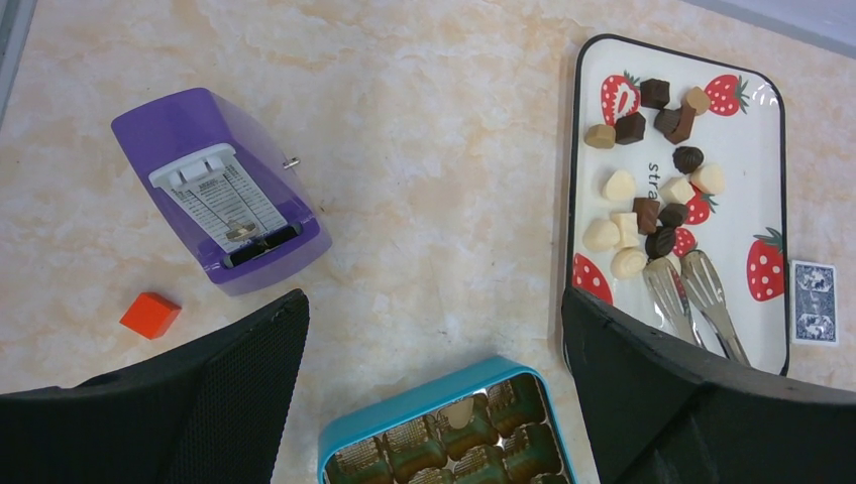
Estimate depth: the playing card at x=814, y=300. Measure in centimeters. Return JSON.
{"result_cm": 47}
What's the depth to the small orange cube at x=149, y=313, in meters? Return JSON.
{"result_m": 0.31}
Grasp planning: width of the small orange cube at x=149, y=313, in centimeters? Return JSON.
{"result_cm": 3}
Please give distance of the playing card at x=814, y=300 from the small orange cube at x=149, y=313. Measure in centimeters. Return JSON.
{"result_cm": 64}
